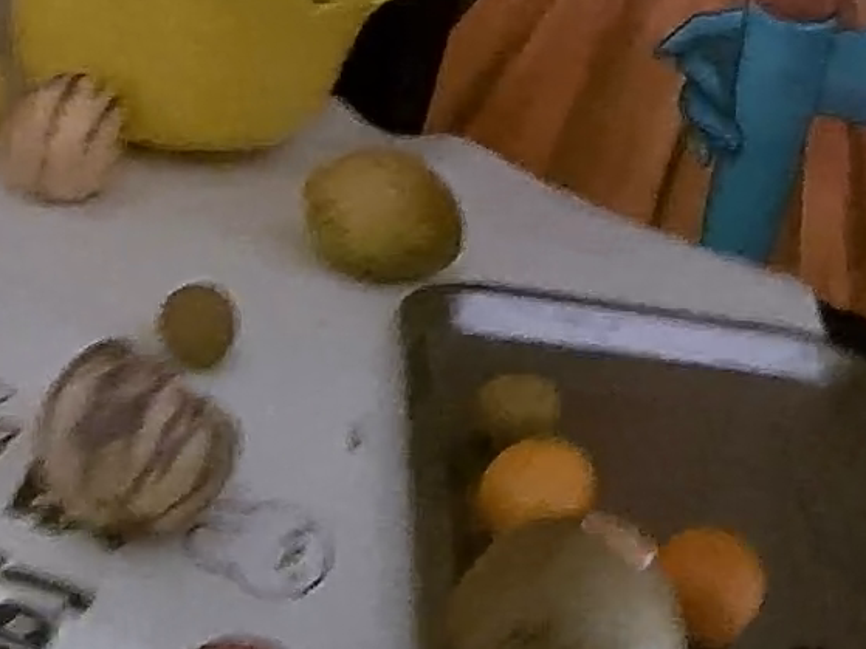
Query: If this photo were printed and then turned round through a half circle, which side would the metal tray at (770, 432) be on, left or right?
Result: left
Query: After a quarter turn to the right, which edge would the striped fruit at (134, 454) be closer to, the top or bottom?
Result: top
